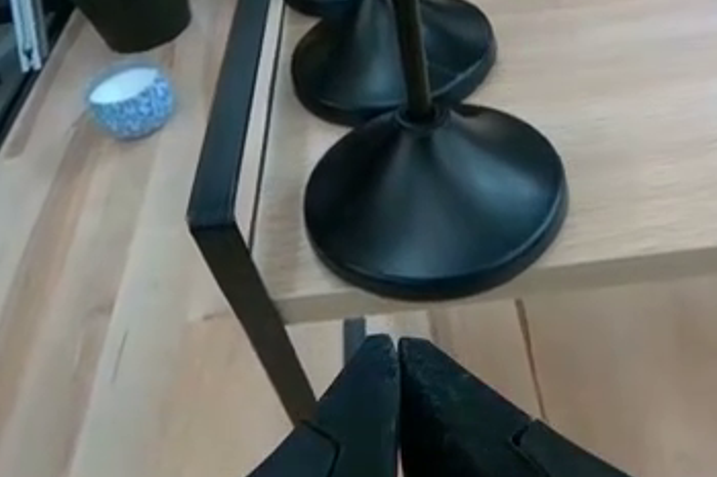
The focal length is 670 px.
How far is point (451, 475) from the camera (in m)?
0.08
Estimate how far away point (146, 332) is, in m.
0.36
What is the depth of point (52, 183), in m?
0.47
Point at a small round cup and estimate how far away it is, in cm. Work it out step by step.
Location: (132, 97)
Endpoints: (94, 118), (169, 81)
Size in pixels = √((169 - 94)² + (118 - 81)²) = 84 px
Real size ≈ 6.0 cm
Distance = focal length × real size / size in pixels = 670 × 6.0 / 84 = 47.9 cm
